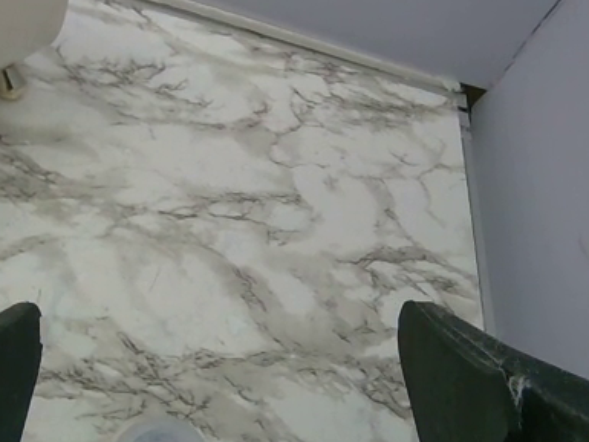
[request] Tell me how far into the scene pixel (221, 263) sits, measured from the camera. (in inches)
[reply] 18.4 inches.
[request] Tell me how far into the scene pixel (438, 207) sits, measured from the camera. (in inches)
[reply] 22.8 inches.
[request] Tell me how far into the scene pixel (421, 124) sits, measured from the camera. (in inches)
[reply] 25.0 inches.
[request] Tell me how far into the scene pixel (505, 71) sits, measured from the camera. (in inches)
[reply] 27.1 inches.
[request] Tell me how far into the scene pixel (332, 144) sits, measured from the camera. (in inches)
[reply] 22.7 inches.
